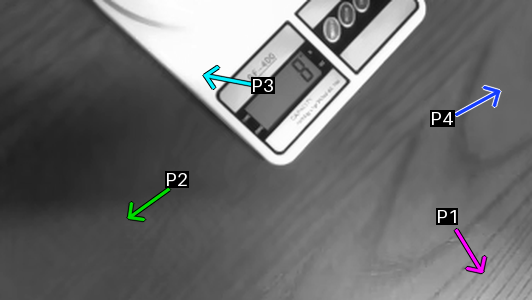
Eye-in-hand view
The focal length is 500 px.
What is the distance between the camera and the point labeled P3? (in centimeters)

31.6

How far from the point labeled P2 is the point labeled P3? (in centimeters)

10.0

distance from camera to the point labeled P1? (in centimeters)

31.5

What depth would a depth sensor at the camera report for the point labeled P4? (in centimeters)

33.8

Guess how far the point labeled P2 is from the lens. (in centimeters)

32.3

